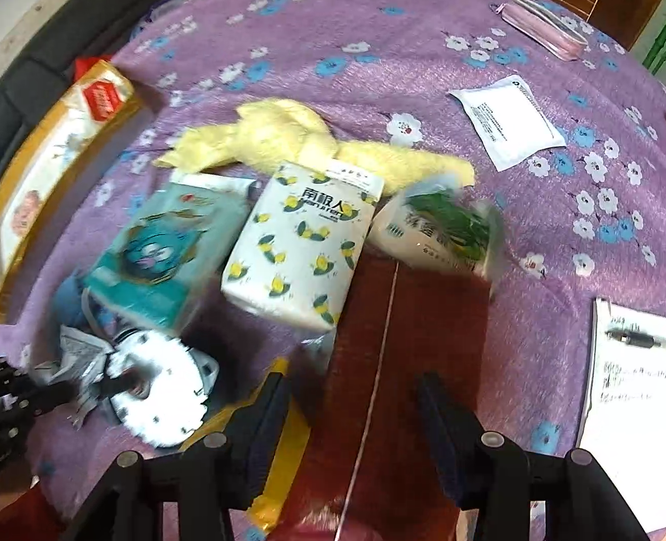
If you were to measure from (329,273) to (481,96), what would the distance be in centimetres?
18.6

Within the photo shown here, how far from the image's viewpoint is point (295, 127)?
16.2 cm

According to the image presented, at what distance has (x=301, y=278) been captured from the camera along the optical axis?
5.33 inches

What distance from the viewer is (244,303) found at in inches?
5.33

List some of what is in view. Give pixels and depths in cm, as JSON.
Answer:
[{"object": "yellow packet", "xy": [281, 468], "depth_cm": 11.7}, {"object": "tissue packs", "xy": [301, 239], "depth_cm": 14.1}, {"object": "dark red pouch", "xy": [398, 361], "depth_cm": 12.6}]

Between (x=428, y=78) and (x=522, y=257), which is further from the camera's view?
(x=428, y=78)

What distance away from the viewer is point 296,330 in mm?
172

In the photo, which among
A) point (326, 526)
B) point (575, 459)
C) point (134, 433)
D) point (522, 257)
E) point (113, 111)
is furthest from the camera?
point (113, 111)

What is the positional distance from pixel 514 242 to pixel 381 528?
0.553 ft

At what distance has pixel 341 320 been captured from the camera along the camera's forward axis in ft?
0.467

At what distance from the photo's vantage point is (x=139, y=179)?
222mm

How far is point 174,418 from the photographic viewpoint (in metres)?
0.120

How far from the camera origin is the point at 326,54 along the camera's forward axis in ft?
0.750

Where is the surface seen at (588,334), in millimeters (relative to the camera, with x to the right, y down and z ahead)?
(160, 37, 145)

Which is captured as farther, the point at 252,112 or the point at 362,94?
the point at 362,94

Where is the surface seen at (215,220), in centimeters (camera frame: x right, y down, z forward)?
(-5.5, -2.4, 13.8)

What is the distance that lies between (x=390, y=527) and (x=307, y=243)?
126 millimetres

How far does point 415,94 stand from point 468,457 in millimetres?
236
